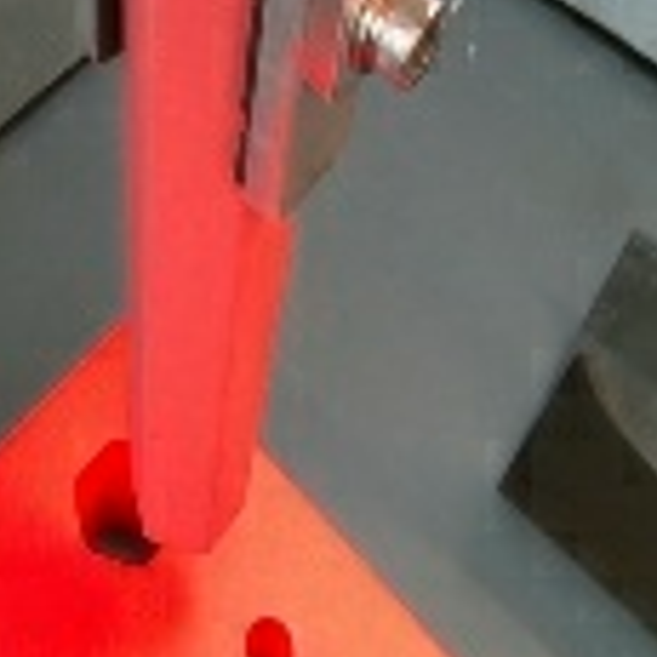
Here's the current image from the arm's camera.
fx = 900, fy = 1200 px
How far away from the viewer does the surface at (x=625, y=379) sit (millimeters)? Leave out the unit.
413
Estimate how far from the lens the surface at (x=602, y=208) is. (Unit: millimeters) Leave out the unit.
470
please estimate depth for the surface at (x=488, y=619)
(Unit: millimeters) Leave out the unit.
356
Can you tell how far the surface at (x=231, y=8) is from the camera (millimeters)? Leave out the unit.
122
